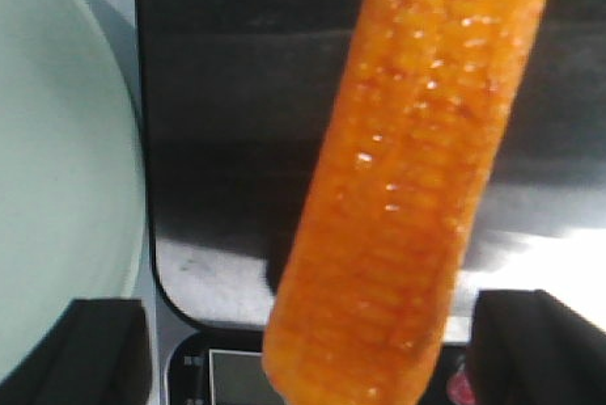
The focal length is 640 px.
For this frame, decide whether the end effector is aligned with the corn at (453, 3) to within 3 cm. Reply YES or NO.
NO

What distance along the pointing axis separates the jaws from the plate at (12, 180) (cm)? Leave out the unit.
11.0

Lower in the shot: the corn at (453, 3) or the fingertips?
the fingertips

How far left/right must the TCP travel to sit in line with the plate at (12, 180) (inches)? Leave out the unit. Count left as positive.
+4.0

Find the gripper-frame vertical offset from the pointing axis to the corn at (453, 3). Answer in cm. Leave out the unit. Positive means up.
+5.6

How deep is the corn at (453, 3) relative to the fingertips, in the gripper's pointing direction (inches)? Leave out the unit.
1.2

